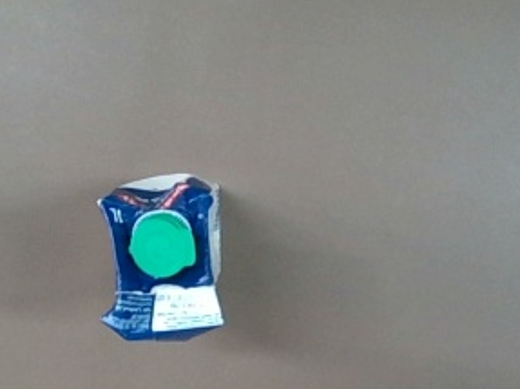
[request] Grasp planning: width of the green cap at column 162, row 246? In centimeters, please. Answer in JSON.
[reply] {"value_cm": 3.4}
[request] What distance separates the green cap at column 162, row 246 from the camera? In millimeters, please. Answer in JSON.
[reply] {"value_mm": 352}
